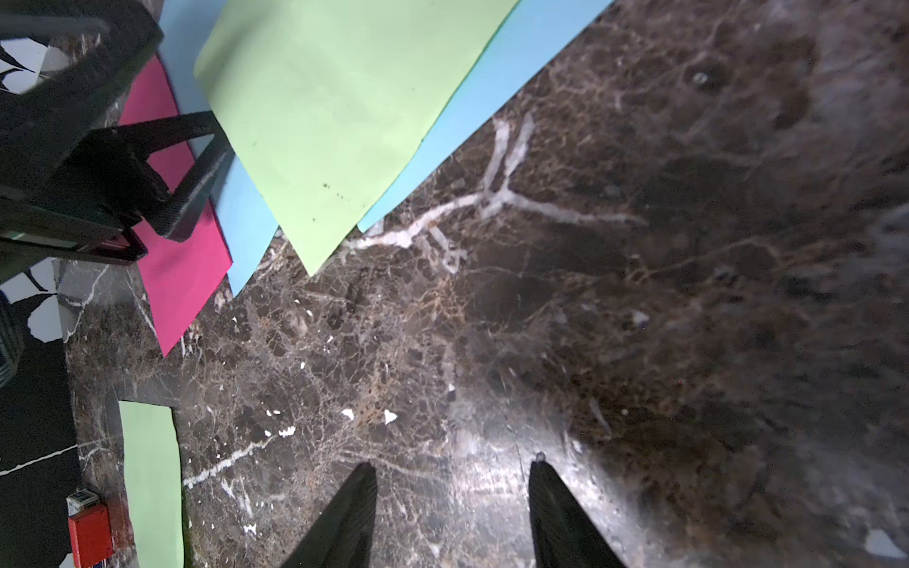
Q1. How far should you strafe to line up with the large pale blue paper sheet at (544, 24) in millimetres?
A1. Right by 30mm

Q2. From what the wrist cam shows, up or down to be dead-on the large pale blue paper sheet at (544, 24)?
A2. Up

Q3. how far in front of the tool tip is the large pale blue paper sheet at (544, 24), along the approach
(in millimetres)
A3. 66mm

